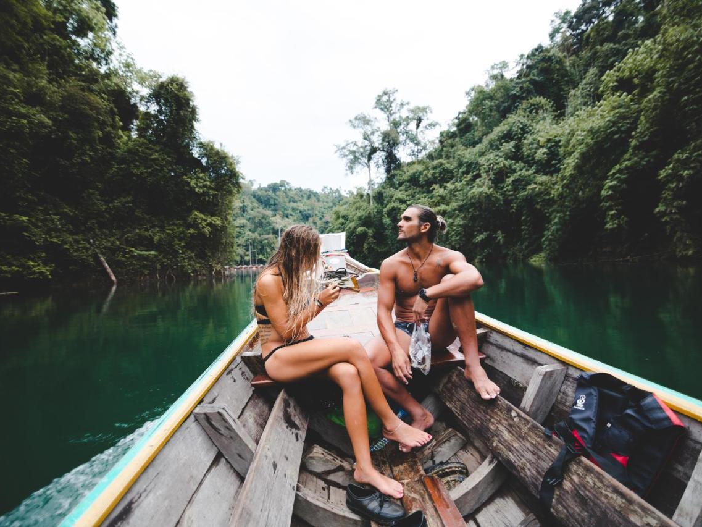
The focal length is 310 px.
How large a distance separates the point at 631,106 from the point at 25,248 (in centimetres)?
2083

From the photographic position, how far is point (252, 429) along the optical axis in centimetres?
156

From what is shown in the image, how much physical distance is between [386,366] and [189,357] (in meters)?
4.50

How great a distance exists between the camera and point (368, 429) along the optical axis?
1719 mm

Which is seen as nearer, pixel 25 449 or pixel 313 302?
pixel 313 302

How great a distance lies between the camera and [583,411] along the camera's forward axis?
1238 mm

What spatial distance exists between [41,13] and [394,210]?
18.8 metres

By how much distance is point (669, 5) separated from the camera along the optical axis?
708 cm

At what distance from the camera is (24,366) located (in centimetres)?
472

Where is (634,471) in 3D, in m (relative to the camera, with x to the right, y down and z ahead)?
(0.98, 0.72, 1.07)

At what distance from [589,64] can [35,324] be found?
28.9 m

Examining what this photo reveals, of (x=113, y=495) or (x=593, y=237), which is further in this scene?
(x=593, y=237)

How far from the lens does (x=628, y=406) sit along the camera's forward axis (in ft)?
3.80

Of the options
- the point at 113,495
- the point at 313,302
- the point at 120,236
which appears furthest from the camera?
the point at 120,236

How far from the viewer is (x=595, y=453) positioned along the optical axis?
115 centimetres

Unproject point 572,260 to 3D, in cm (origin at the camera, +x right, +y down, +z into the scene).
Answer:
(994, -15, 1388)

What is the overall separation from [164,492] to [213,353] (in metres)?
4.77

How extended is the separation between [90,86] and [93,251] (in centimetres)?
761

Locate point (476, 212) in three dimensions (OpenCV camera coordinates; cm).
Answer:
(703, -286, 1729)

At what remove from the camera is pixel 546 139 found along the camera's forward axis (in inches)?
573

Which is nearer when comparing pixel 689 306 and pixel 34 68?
pixel 689 306

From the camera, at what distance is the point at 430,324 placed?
1.90 meters

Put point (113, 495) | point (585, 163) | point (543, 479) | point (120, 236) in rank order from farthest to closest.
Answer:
point (120, 236) → point (585, 163) → point (543, 479) → point (113, 495)
